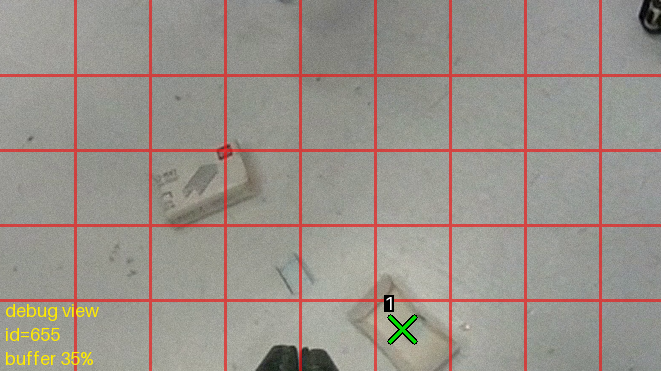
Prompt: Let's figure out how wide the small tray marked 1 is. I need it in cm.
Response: 2.9 cm

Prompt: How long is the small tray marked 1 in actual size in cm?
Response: 5.2 cm

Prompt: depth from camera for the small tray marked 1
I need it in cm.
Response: 34.3 cm

